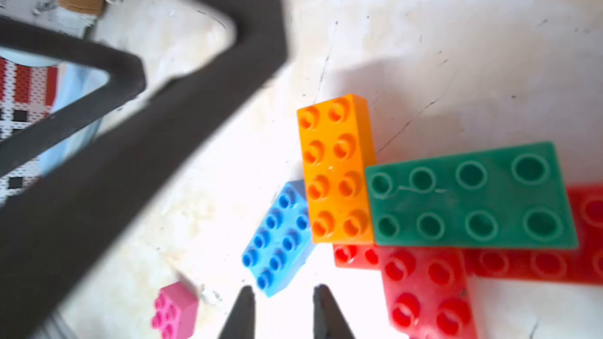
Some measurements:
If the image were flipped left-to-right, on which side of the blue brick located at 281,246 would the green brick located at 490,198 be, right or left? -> left
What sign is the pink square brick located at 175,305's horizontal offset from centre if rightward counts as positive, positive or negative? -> negative
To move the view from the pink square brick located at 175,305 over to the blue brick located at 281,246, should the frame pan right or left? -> right
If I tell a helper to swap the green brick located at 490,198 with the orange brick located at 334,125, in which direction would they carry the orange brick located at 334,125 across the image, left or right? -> right
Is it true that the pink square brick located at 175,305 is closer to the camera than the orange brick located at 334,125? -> no
